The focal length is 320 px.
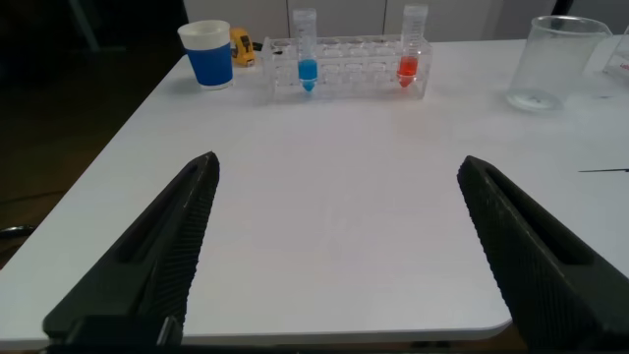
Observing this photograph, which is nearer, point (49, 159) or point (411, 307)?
point (411, 307)

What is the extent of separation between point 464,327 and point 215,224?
21.6 cm

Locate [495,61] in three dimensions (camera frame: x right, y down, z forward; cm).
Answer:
(33.3, -20.4, 56.1)

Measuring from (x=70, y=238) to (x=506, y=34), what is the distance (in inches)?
55.19

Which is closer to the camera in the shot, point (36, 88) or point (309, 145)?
point (309, 145)

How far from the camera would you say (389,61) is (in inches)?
17.48

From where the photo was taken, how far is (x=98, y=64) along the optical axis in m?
2.675

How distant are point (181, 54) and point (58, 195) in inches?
68.44

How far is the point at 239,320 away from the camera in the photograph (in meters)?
0.225

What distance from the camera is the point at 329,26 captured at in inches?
51.58

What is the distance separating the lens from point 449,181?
328 millimetres

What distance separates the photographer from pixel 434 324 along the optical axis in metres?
0.216

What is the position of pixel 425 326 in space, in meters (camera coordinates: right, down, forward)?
(0.079, 0.103, 0.215)

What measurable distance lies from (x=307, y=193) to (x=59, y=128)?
224.1 centimetres

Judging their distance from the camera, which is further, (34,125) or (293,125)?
(34,125)

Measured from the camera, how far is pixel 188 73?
577 millimetres

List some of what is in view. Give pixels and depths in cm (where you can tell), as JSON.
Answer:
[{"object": "beaker", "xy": [555, 60]}, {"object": "blue tube", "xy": [306, 51], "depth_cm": 44.6}]

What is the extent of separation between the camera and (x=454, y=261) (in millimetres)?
254
